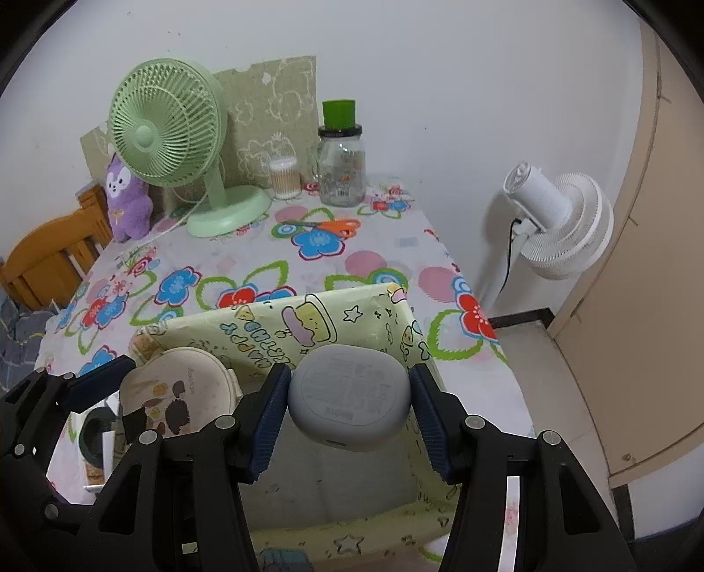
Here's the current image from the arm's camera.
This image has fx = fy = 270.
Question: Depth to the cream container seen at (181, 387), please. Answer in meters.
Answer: Depth: 0.118 m.

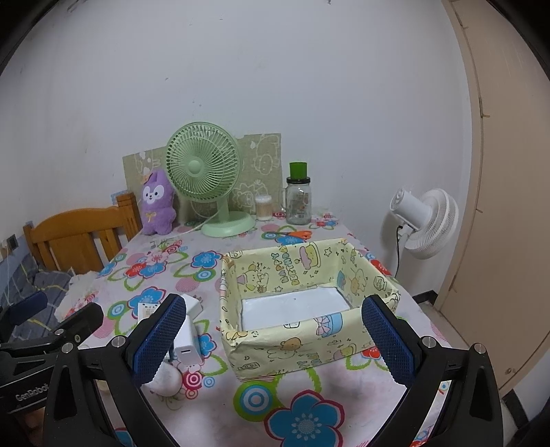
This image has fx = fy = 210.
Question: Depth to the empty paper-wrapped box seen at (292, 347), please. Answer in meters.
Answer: Depth: 0.184 m.

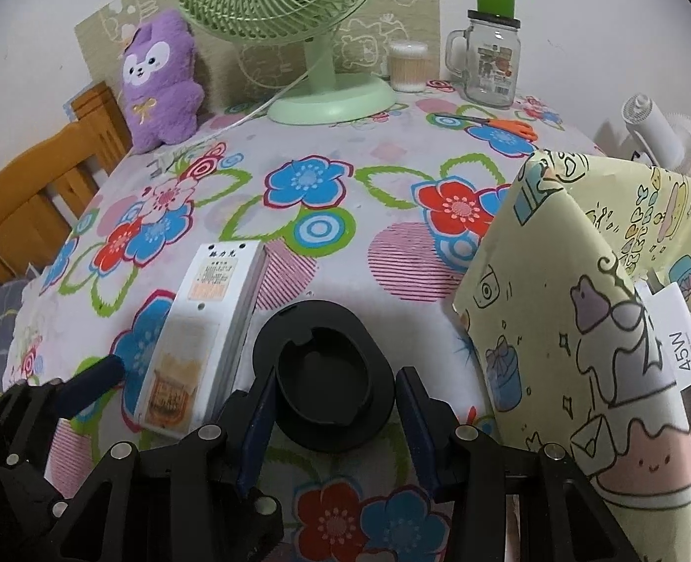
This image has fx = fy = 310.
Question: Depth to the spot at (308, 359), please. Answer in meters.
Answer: Depth: 0.124 m.

